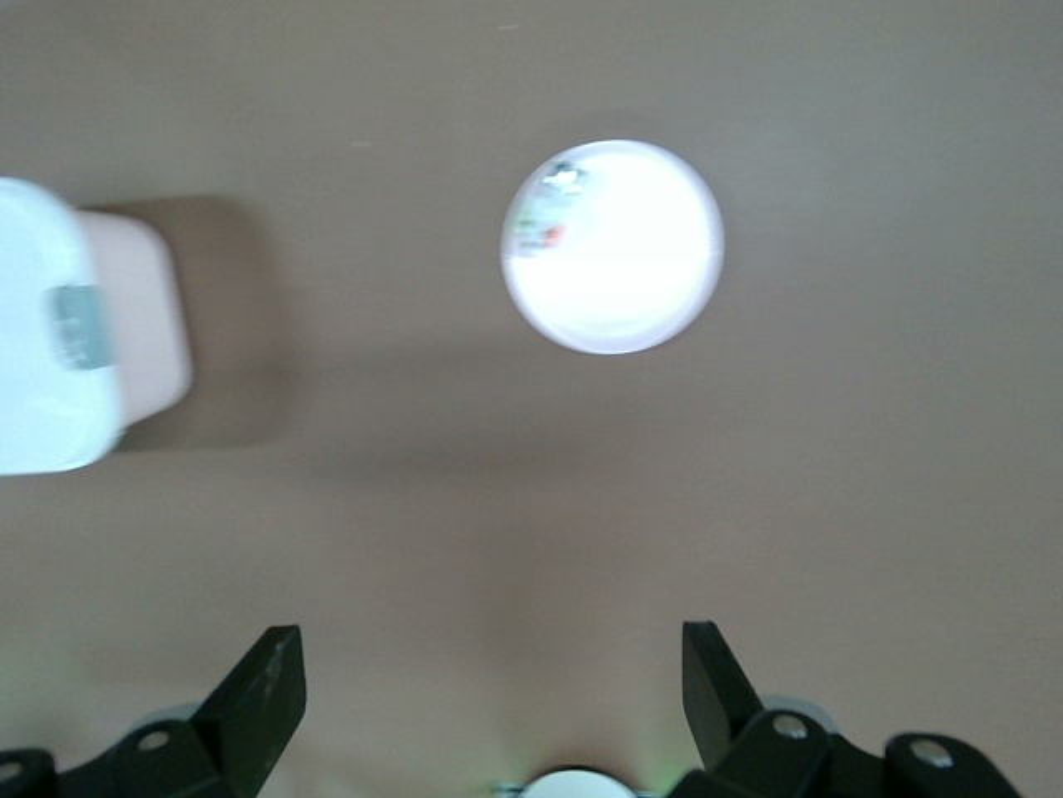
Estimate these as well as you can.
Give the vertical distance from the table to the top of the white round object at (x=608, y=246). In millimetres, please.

It reaches 35 millimeters.

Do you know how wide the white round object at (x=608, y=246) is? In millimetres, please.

Approximately 196 millimeters.

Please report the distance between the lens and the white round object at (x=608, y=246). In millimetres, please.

The camera is 578 millimeters from the white round object at (x=608, y=246).

